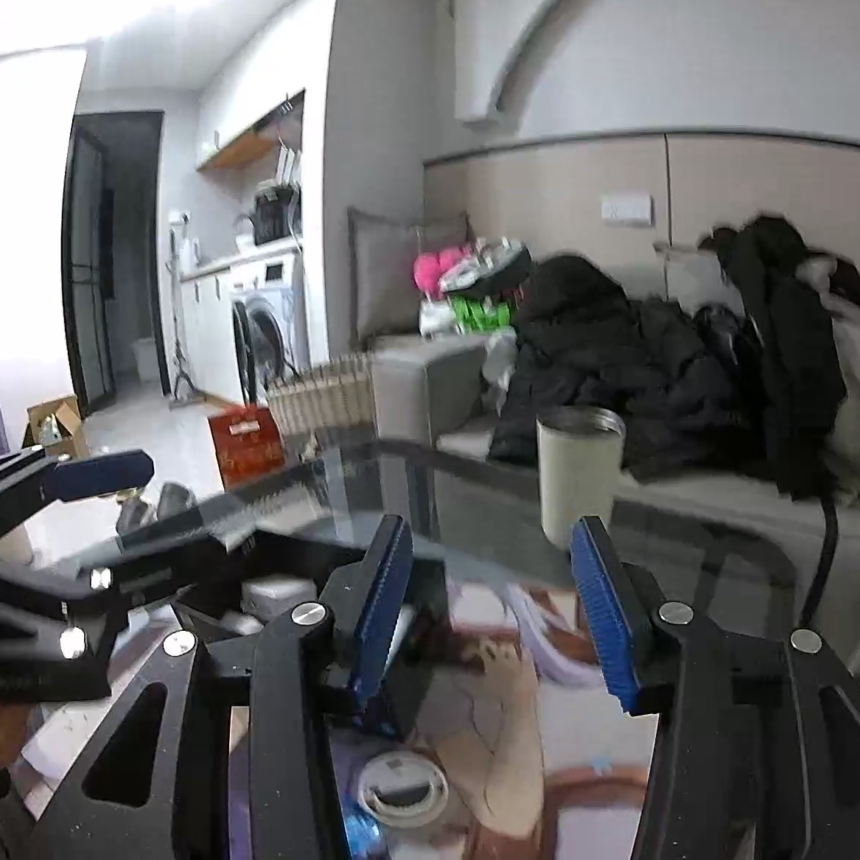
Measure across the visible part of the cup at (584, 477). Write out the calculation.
True size ≈ 8.2 cm
Endpoints: (538, 480), (621, 476)
Size in the image = √((621 − 538)² + (480 − 476)²) = 83 px
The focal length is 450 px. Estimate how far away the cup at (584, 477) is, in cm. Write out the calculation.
Distance = focal length × true size / size in the image = 450 × 8.2 / 83 = 44.5 cm
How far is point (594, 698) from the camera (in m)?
0.265
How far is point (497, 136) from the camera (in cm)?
153.4
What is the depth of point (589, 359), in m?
1.013
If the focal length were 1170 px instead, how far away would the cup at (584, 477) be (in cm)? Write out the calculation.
Distance = focal length × true size / size in the image = 1170 × 8.2 / 83 = 115.6 cm
